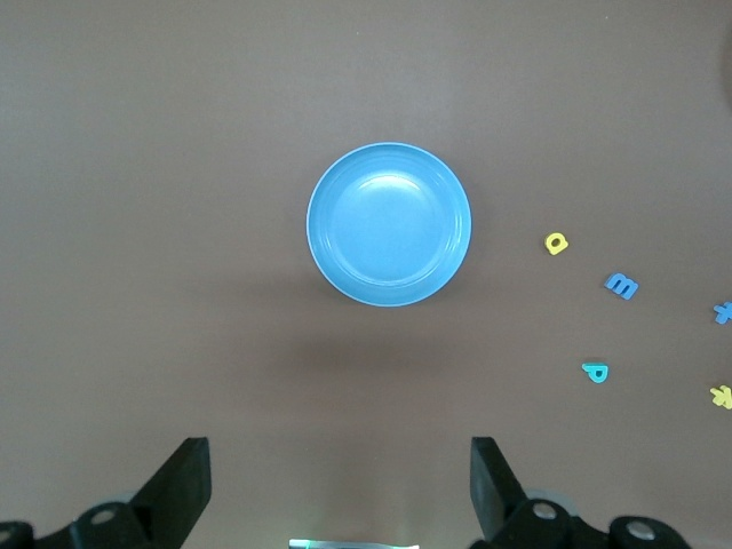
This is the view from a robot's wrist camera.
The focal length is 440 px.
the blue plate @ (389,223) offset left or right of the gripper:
3.4 centimetres right
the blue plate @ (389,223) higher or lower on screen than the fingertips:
higher
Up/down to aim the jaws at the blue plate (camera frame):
up
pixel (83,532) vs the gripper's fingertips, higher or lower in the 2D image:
lower
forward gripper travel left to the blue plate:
39.7 centimetres
